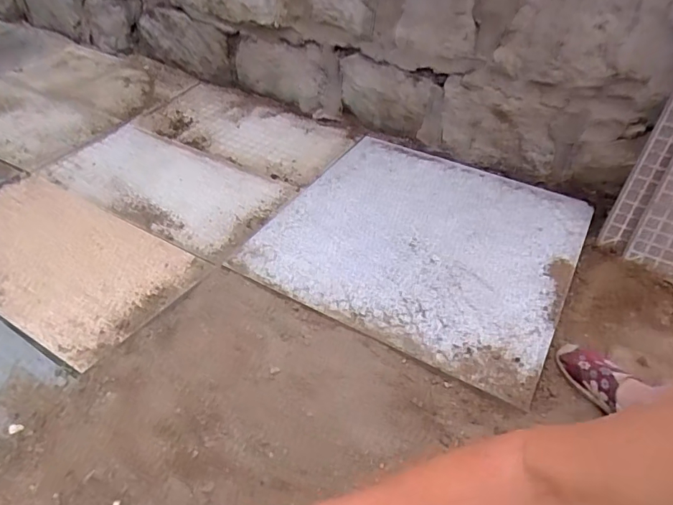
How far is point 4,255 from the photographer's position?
0.96 m

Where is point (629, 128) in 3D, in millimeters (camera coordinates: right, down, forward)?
(656, -277, 1059)

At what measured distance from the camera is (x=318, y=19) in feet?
4.30

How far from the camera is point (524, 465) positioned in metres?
0.32

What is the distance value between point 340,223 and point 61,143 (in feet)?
2.79

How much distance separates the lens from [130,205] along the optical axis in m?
1.12

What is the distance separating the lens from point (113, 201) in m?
1.13

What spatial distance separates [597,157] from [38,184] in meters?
1.37

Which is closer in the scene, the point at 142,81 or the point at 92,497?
the point at 92,497

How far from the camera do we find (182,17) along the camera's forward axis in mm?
1548

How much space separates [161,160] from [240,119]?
30.4 centimetres

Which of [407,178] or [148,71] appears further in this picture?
[148,71]

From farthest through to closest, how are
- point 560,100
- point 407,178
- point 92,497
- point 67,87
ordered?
point 67,87 → point 407,178 → point 560,100 → point 92,497

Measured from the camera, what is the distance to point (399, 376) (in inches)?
31.20

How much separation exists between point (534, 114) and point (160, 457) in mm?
1086

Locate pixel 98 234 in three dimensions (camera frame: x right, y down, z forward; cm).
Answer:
(-51.5, -4.0, 102.5)

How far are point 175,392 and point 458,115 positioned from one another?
959 mm

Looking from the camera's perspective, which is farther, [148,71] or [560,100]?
[148,71]

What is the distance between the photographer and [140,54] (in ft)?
5.65

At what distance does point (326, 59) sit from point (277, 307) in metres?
0.80

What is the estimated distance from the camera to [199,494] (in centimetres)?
63.1

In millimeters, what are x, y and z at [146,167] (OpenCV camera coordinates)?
(-495, -222, 1235)

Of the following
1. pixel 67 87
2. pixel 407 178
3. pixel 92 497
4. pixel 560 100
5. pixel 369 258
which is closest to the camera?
pixel 92 497
